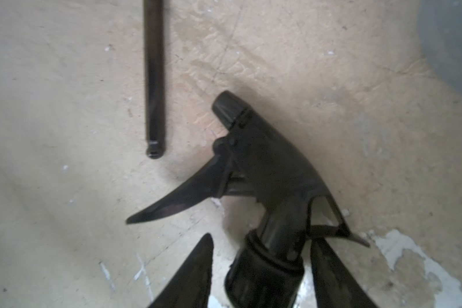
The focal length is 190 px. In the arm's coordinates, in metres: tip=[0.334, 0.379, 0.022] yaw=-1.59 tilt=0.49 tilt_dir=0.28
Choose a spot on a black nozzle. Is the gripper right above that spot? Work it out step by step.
Black nozzle: pixel (263, 165)
Where the gripper would land: (261, 245)
Error right in the picture: about 0.002 m
Error up in the picture: about 0.038 m
Picture right, in the arm's axes = (cos(yaw), sin(yaw)) = (cos(-1.59), sin(-1.59)) = (-0.019, -1.000)
Picture up, in the arm's axes = (-sin(yaw), cos(yaw)) = (1.000, -0.019)
Move = error right * picture right + error up * picture up = 0.002 * (-0.019, -1.000) + 0.038 * (1.000, -0.019) = (0.038, -0.003) m
Goal = tip + move = (0.334, 0.379) + (0.038, -0.003) = (0.372, 0.376) m
Length of the move = sqrt(0.038^2 + (-0.003)^2) = 0.038 m
Lined up (within 0.02 m)? 0.038 >= 0.02, so no
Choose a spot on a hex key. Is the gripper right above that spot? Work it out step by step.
Hex key: pixel (155, 57)
Where the gripper would land: (261, 245)
Error right in the picture: about -0.060 m
Error up in the picture: about 0.090 m
Picture right, in the arm's axes = (cos(yaw), sin(yaw)) = (cos(-1.59), sin(-1.59)) = (-0.019, -1.000)
Picture up, in the arm's axes = (-sin(yaw), cos(yaw)) = (1.000, -0.019)
Move = error right * picture right + error up * picture up = -0.060 * (-0.019, -1.000) + 0.090 * (1.000, -0.019) = (0.091, 0.058) m
Goal = tip + move = (0.334, 0.379) + (0.091, 0.058) = (0.425, 0.437) m
Length of the move = sqrt(0.091^2 + 0.058^2) = 0.108 m
Lined up (within 0.02 m)? 0.108 >= 0.02, so no
